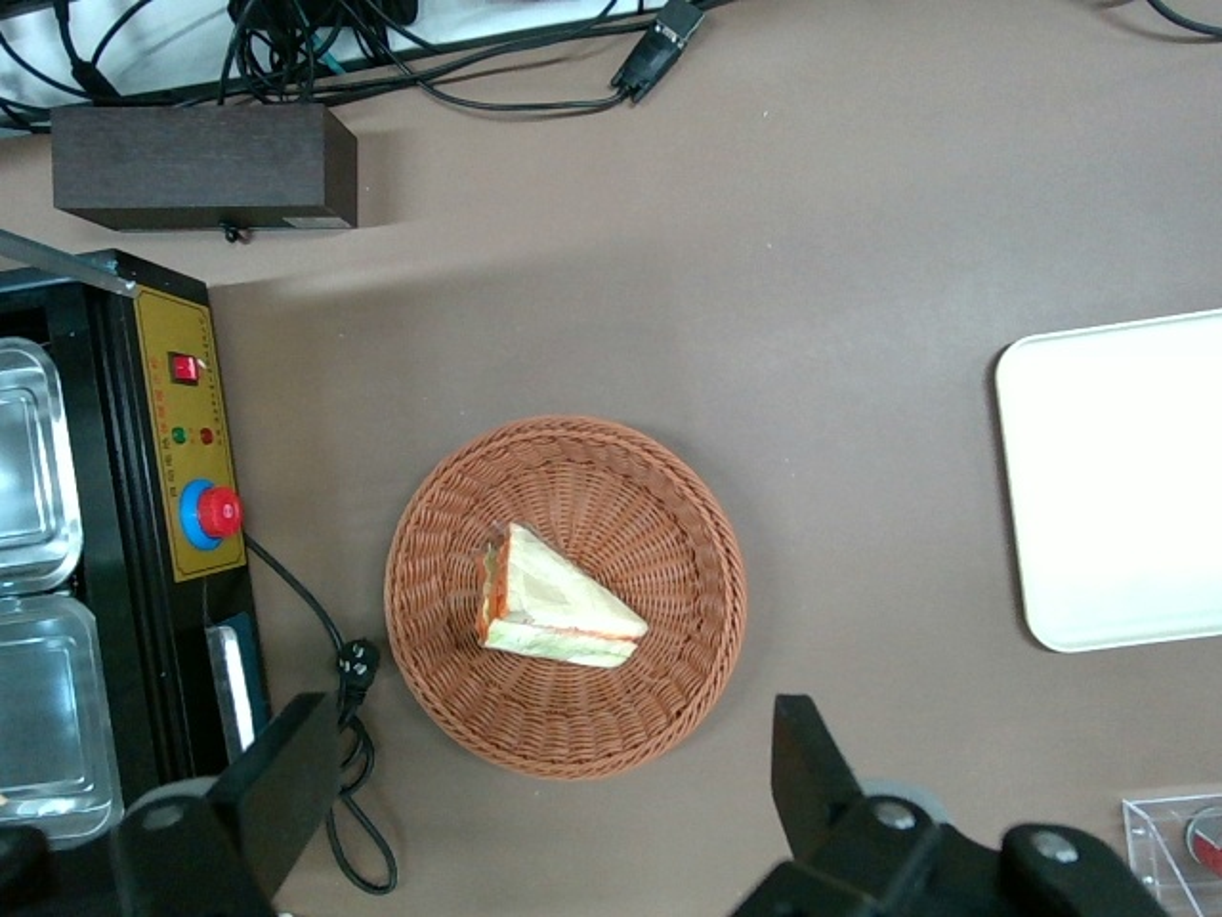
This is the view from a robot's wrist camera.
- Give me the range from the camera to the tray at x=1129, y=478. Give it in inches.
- Maybe 24.0 inches.
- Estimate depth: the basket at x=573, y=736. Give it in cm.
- Close to 62.1 centimeters.
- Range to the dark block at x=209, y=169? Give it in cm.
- The camera is 59.5 centimeters from the dark block at x=209, y=169.
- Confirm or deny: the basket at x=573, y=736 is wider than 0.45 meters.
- no
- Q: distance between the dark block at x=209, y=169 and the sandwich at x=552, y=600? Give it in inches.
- That's roughly 17.5 inches.
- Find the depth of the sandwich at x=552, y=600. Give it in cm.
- Roughly 55.1 centimeters from the viewpoint.
